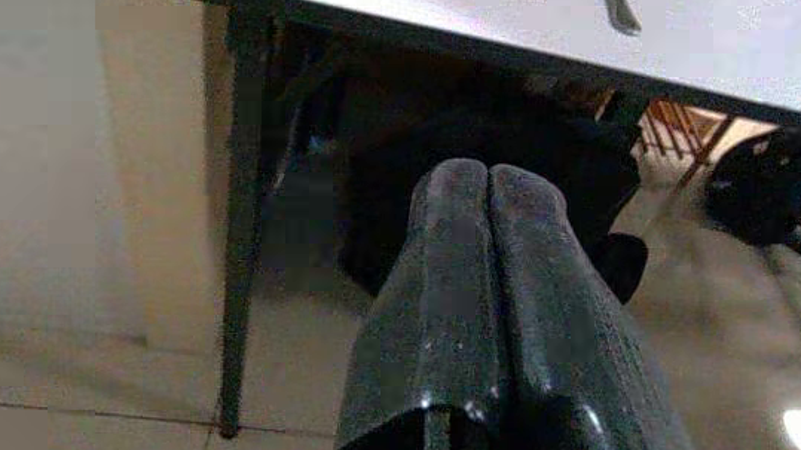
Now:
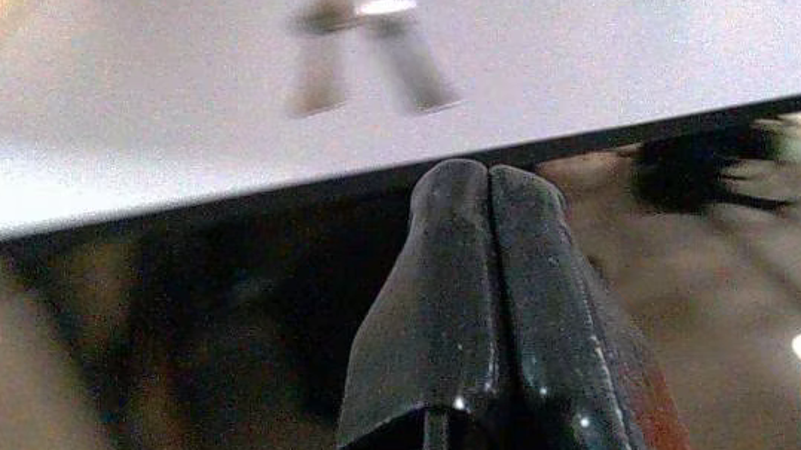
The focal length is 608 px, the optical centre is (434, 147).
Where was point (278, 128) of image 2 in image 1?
out of view
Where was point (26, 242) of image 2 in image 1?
[280, 2]
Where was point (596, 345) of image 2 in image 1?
on the gripper
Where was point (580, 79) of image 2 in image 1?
[751, 55]
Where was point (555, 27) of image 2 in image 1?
[739, 4]
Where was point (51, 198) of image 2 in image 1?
out of view
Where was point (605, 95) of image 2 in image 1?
[770, 76]
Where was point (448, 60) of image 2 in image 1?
out of view
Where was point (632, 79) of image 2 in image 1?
[798, 73]
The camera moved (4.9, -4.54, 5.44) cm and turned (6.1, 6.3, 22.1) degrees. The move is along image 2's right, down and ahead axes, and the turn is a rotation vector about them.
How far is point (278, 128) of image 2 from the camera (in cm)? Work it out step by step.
Same point in image 1: out of view, so can't triangulate
Depth by eye ≈ 35.4 cm
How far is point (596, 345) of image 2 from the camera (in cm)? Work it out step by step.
Same point in image 1: it moves with the camera, so can't triangulate
Depth by eye ≈ 5.9 cm
